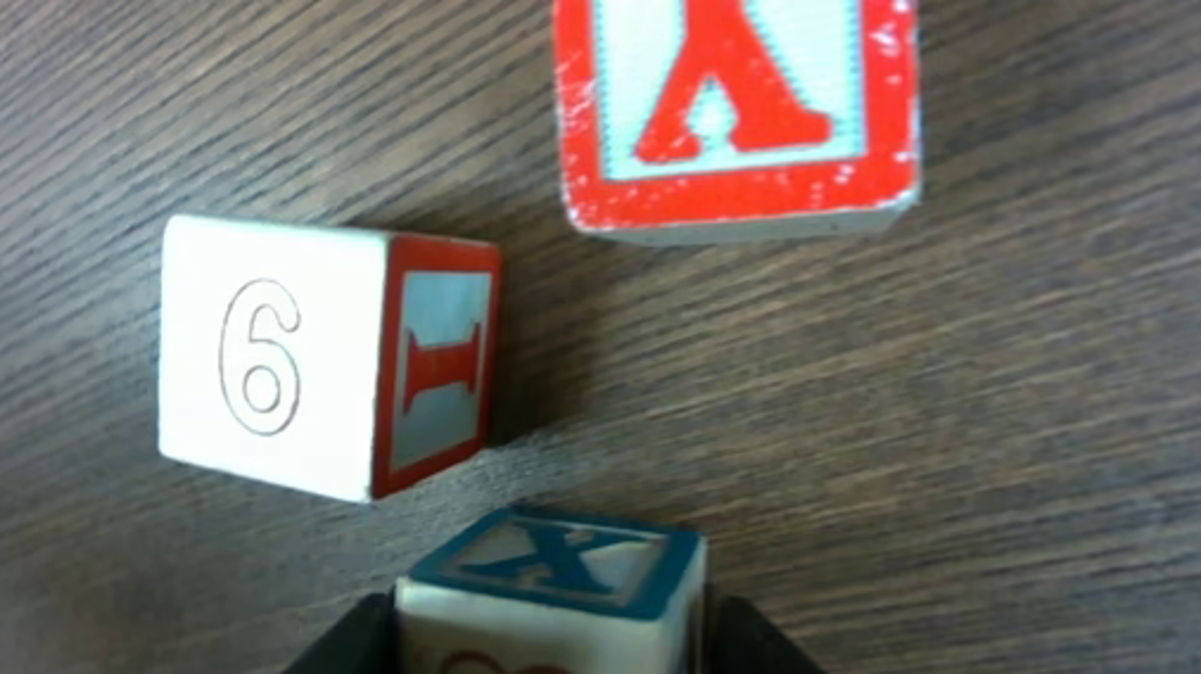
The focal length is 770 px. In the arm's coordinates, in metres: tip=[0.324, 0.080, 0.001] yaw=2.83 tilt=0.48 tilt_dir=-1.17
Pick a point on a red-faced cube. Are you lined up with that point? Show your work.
Red-faced cube: at (736, 41)
Spot straight below the gripper: (556, 632)
Gap right in the image ≈ 0.022 m
Gap up in the image ≈ 0.064 m
Image right, in the arm's axes = (cos(yaw), sin(yaw)) = (cos(2.83), sin(2.83)) = (-0.952, 0.307)
Image up, in the arm's axes = (-sin(yaw), cos(yaw)) = (-0.307, -0.952)
Move = gap right * image right + gap up * image up = 0.022 * (-0.952, 0.307) + 0.064 * (-0.307, -0.952) = (-0.041, -0.054) m
Goal = tip + move = (0.324, 0.080) + (-0.041, -0.054) = (0.283, 0.026) m
Distance to move = sqrt((-0.041)^2 + (-0.054)^2) = 0.068 m
Lined up (within 0.02 m)? 0.068 >= 0.02, so no
